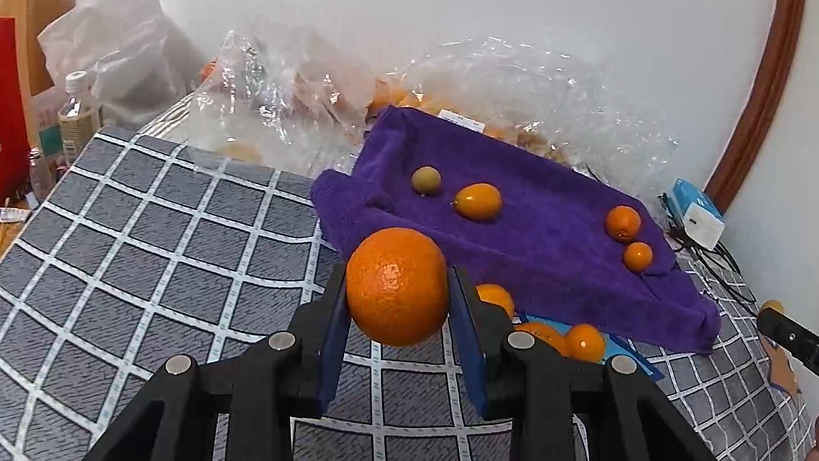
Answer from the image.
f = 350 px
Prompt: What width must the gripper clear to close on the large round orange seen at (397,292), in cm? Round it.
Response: 3 centimetres

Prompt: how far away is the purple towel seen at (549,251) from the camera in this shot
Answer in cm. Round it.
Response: 29 centimetres

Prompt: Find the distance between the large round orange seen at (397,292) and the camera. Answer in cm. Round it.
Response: 10 centimetres

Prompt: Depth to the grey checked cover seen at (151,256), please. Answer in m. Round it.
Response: 0.17 metres

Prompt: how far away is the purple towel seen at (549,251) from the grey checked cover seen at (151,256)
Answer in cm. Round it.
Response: 31 centimetres

